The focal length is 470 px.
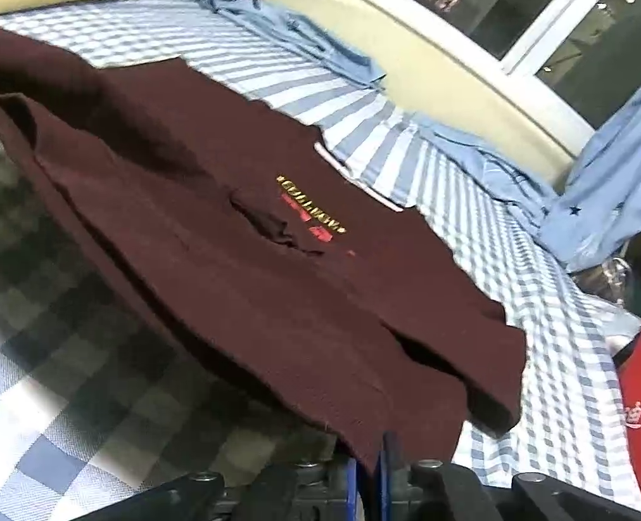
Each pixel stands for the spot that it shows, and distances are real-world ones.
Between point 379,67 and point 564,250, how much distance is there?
75.1 cm

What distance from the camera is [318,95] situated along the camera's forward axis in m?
1.007

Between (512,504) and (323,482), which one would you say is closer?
(512,504)

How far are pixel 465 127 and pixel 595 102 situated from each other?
0.469 metres

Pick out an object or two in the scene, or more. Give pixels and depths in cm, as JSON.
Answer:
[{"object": "dark red shirt", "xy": [211, 223], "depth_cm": 31.0}, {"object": "bed", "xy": [2, 299], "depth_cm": 26.0}]

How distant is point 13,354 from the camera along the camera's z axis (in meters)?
0.238

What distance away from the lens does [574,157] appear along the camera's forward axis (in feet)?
4.406

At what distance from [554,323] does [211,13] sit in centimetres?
115.1

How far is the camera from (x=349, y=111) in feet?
3.427

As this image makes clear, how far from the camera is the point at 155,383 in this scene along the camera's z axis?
0.904ft

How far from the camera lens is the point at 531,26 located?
50.92 inches

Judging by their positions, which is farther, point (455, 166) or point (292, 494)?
point (455, 166)

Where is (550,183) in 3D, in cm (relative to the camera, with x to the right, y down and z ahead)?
(72.8, -26.8, 138.9)

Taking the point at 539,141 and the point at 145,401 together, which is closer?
the point at 145,401

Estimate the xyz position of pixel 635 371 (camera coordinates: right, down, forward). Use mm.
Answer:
(500, 163, 620)

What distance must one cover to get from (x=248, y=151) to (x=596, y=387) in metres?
0.617

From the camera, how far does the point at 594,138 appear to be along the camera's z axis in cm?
117.5

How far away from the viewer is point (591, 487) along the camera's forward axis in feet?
1.467
